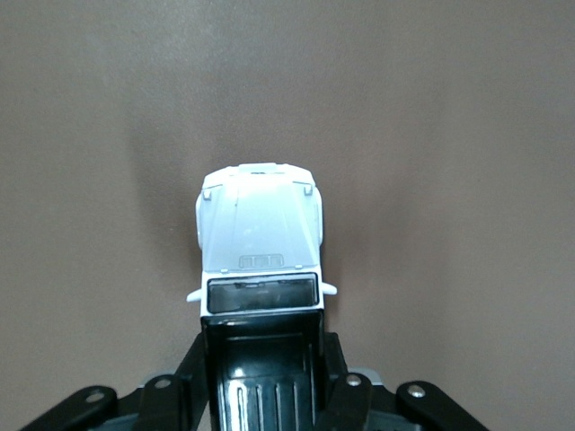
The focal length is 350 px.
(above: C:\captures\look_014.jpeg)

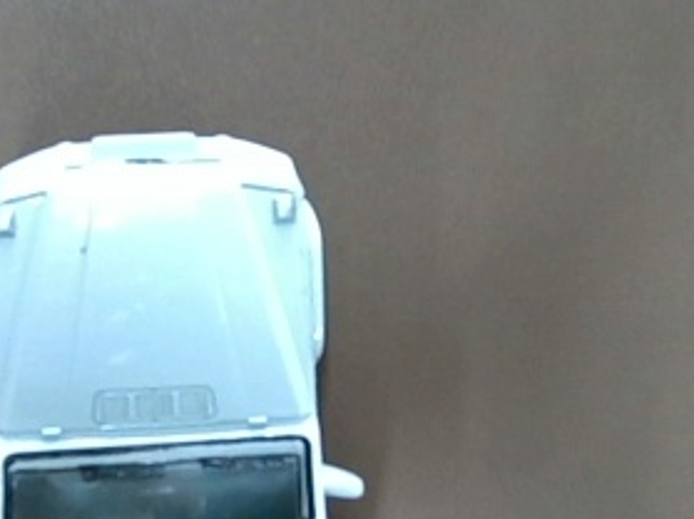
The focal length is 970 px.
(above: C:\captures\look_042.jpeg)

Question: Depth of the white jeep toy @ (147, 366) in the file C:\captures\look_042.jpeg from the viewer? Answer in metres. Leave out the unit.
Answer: 0.127

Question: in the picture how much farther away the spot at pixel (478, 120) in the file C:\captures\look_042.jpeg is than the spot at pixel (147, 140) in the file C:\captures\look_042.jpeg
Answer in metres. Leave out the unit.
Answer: 0.029

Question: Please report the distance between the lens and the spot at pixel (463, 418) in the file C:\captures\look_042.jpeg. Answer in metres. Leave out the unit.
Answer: 0.173

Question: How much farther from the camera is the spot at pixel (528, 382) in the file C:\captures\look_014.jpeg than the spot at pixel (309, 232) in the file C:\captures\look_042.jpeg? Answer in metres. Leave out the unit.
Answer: 0.042

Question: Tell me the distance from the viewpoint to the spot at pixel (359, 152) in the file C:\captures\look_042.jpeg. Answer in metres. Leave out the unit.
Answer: 0.164

